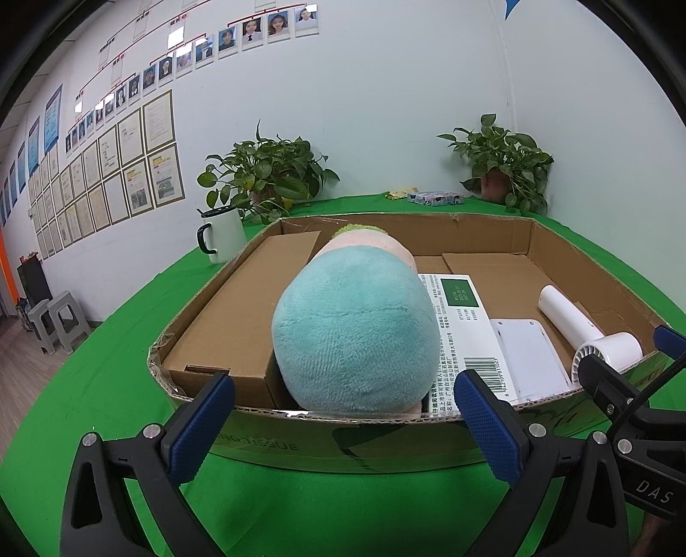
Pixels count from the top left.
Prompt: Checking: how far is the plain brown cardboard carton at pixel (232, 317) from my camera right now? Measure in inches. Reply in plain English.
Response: The camera is 7.1 inches from the plain brown cardboard carton at pixel (232, 317).

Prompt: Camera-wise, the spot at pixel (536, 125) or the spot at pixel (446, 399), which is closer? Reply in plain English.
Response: That's the spot at pixel (446, 399).

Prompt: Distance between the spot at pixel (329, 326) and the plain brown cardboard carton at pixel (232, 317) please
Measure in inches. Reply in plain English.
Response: That's roughly 4.0 inches.

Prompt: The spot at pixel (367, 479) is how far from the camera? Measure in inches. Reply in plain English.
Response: 5.6 inches from the camera.

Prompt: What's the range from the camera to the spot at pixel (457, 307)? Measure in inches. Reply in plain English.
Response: Somewhere near 8.7 inches.

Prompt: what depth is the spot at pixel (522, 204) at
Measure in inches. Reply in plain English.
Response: About 30.2 inches.

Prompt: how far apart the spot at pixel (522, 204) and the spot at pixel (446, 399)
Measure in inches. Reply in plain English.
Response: The distance is about 37.4 inches.

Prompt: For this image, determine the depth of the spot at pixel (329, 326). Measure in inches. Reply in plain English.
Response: It's about 4.4 inches away.

